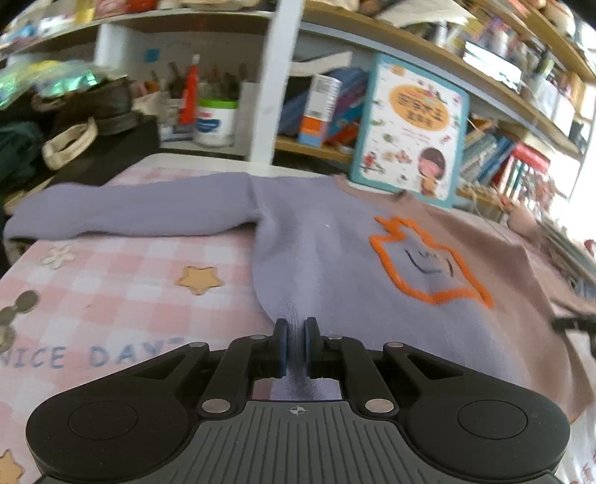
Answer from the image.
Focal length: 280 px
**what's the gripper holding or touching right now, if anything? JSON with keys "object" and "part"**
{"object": "sweater", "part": "a pinched fold of the lavender fabric at the near edge"}

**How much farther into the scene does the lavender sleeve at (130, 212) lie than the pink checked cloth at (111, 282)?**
It's 0.061 m deeper.

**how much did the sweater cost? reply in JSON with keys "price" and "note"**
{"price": null, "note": "can't tell the price from a photo"}

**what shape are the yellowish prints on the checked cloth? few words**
five-pointed stars

